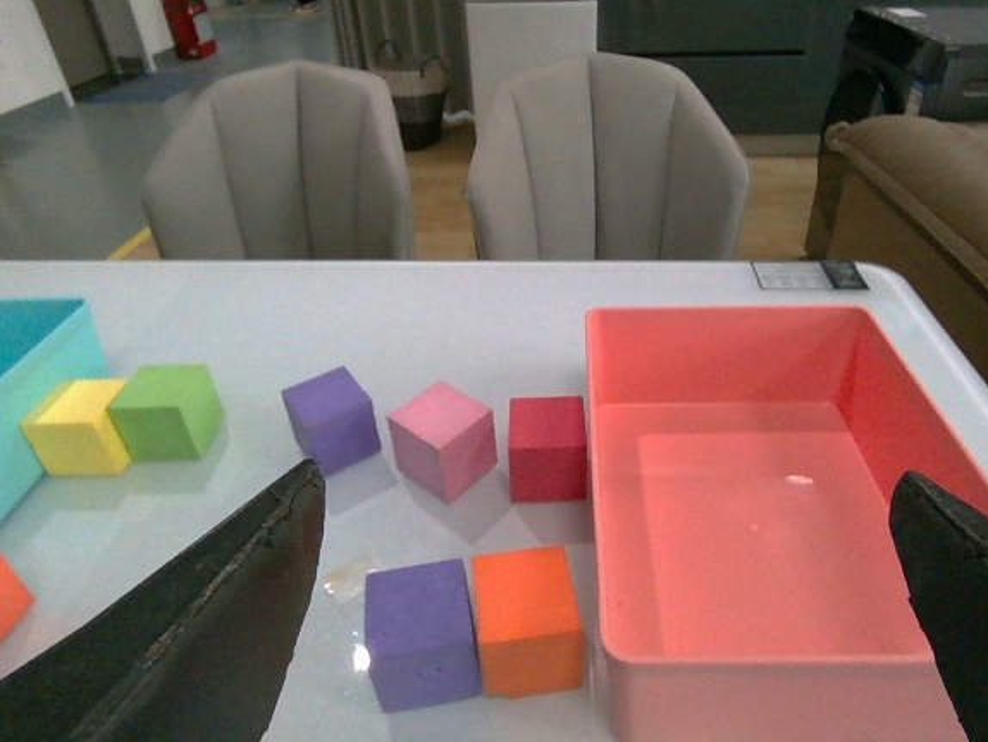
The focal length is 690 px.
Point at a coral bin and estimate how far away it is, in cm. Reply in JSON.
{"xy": [759, 431], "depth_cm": 61.6}
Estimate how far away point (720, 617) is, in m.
0.461
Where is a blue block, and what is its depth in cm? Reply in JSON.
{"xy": [419, 622], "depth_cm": 39.5}
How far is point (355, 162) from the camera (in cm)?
111.3
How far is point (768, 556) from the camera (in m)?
0.502
